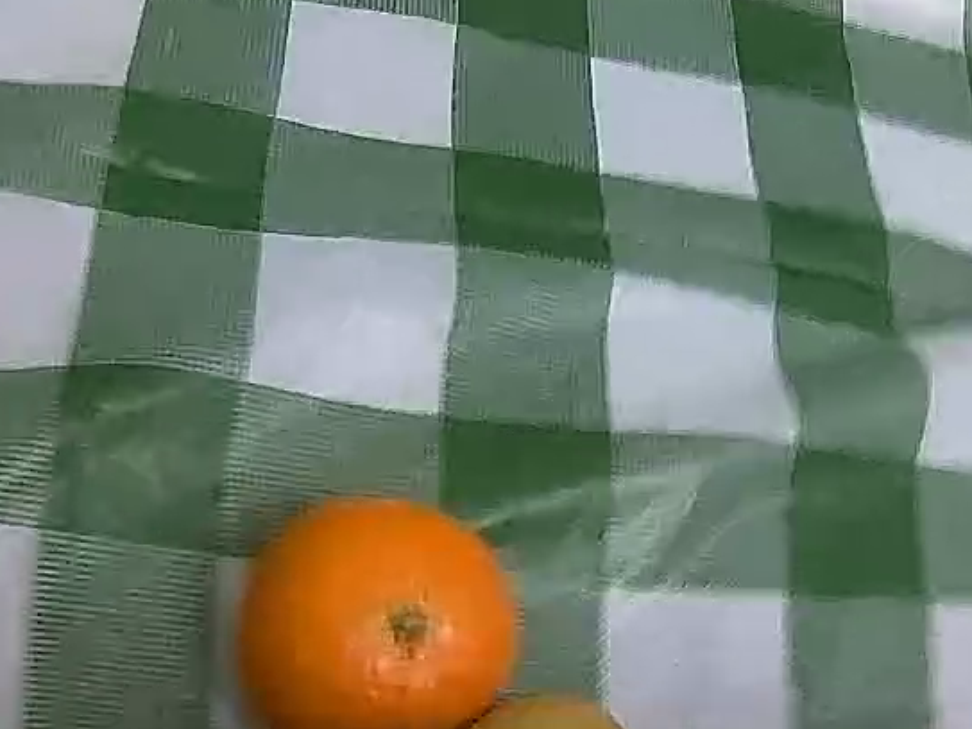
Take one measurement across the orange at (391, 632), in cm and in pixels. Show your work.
Actual size ≈ 3.7 cm
Endpoints: (240, 632), (516, 632)
Apparent size = 516 - 240 = 276 px
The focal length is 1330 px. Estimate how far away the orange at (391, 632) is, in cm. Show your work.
Depth = focal length · actual size / apparent size = 1330 · 3.7 / 276 = 17.8 cm
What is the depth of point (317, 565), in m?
0.170
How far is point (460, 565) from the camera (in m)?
0.176
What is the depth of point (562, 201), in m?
0.240
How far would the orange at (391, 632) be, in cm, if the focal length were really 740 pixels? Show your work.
Depth = focal length · actual size / apparent size = 740 · 3.7 / 276 = 9.9 cm
